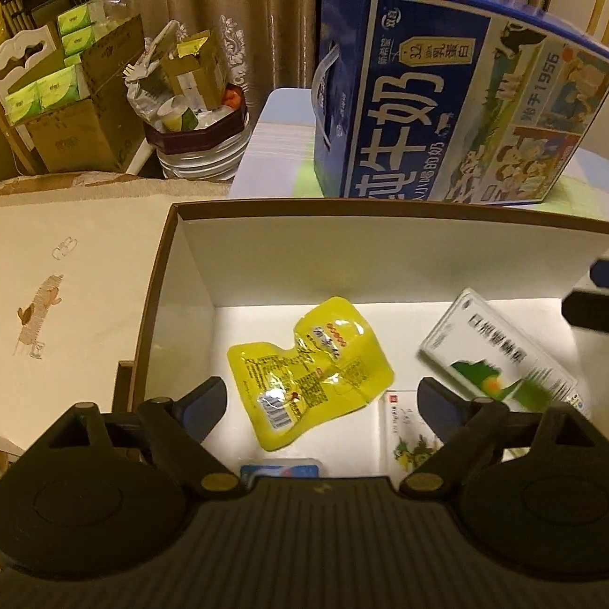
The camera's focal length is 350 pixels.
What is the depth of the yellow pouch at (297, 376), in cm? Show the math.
True size ≈ 10.5 cm
Endpoints: (243, 403), (376, 338)
Size in the image = √((376 − 243)² + (403 − 338)²) = 148 px
Distance = focal length × true size / size in the image = 350 × 10.5 / 148 = 24.8 cm
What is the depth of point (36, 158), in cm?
74.6
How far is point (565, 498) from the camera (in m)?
0.04
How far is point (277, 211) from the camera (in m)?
0.19
